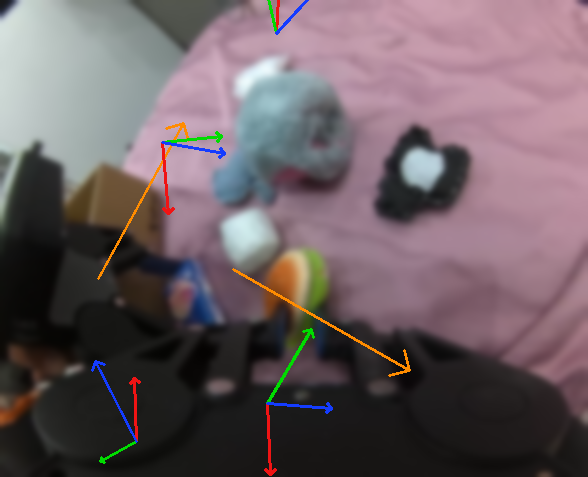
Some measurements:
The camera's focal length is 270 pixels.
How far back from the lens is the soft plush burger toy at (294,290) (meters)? 0.141
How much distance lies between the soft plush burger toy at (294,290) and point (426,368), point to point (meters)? 0.088
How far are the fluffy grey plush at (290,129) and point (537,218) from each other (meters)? 0.170
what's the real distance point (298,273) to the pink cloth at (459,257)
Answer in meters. 0.101
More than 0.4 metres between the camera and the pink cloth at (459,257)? No.
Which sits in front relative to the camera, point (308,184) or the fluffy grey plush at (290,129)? fluffy grey plush at (290,129)
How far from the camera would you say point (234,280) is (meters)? 0.231
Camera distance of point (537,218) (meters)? 0.130
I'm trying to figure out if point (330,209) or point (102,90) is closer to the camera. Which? point (330,209)
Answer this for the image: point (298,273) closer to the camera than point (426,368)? No.
